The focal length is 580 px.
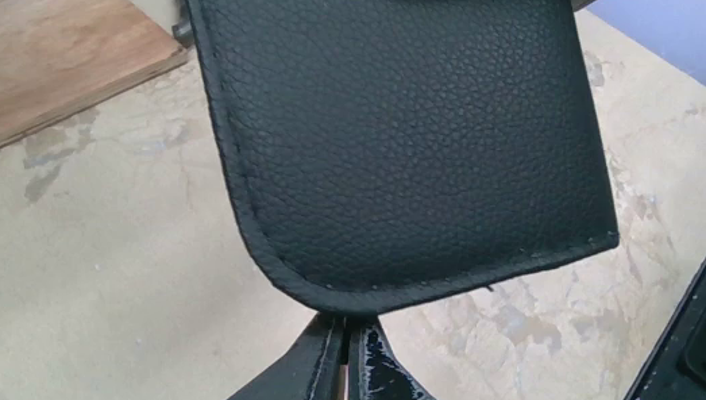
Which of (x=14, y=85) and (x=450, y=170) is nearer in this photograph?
(x=450, y=170)

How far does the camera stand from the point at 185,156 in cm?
42.4

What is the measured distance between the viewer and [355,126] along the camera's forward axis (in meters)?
0.121

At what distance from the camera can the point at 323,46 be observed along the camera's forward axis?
0.122 metres

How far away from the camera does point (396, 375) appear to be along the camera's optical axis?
9.6cm

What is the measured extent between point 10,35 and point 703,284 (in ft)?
1.835

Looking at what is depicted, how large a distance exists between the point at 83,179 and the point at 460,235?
34.2cm

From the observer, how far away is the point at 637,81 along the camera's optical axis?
0.588m

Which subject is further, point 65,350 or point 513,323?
point 513,323

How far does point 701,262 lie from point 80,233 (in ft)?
1.515

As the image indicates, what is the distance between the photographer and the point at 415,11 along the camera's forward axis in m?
0.127

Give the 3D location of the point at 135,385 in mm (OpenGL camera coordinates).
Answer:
(-120, -102, -320)

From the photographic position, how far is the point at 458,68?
127mm

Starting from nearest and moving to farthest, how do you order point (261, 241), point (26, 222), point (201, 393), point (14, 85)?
1. point (261, 241)
2. point (201, 393)
3. point (26, 222)
4. point (14, 85)

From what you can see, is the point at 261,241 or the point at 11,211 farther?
the point at 11,211

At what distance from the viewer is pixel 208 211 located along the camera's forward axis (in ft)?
1.306

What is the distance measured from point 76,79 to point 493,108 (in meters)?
0.390

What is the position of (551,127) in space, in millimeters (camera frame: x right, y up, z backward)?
(45, 16, -130)

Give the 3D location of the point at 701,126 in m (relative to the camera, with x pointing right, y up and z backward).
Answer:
(0.348, 0.074, -0.563)

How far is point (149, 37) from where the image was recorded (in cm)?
47.4

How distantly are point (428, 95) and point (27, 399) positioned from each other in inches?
11.42

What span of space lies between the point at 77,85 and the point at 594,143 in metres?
0.397

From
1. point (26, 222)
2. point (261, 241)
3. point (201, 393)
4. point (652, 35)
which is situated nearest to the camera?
point (261, 241)
